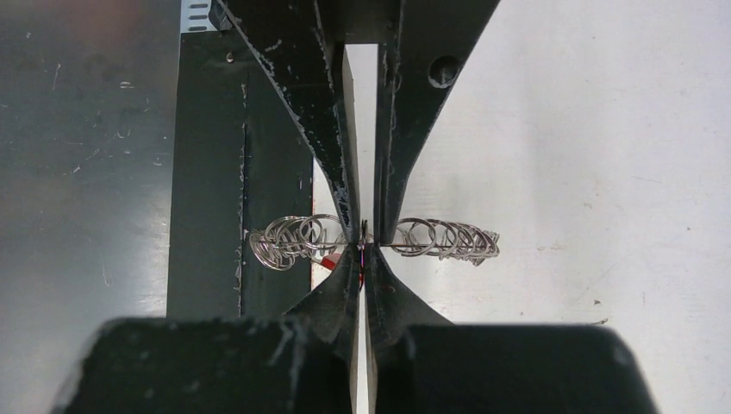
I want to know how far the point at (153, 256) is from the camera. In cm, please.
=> 33.2cm
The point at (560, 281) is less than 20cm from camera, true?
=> no
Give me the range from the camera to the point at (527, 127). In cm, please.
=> 31.2cm
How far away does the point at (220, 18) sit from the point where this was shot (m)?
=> 0.341m
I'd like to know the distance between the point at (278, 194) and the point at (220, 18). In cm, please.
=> 17.4cm
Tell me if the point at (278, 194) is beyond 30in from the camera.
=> no
